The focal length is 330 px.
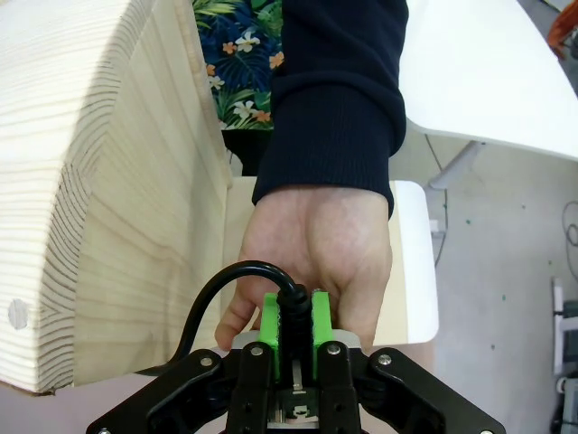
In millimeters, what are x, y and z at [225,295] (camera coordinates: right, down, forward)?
(-70, 77, 350)

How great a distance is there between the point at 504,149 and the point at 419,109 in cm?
151.3

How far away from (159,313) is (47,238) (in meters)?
0.103

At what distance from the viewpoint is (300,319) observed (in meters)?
0.124

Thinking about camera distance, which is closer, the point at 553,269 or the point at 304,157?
the point at 304,157

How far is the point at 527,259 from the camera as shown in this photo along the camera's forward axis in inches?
55.77

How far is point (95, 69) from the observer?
8.7cm

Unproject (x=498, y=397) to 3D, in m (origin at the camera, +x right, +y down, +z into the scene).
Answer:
(1.000, 0.822, 1.186)

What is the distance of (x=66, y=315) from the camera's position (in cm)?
7.8

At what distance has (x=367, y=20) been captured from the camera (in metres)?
0.207

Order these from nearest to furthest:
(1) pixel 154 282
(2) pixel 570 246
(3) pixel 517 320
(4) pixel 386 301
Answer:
(1) pixel 154 282, (4) pixel 386 301, (3) pixel 517 320, (2) pixel 570 246

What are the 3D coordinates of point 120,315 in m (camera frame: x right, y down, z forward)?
(-0.067, 0.036, 0.116)

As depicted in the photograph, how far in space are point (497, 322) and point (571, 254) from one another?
768 millimetres

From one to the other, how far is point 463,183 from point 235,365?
1.715 meters

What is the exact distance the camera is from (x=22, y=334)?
0.201 feet

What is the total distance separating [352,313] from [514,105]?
0.676 metres

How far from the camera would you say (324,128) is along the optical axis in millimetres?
193

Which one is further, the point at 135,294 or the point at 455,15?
the point at 455,15

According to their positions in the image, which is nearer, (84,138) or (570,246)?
(84,138)

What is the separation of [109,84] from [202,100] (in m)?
0.156

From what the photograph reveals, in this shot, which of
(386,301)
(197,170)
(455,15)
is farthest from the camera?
(455,15)

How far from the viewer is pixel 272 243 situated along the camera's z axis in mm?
192

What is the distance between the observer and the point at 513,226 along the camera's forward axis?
146.9 cm
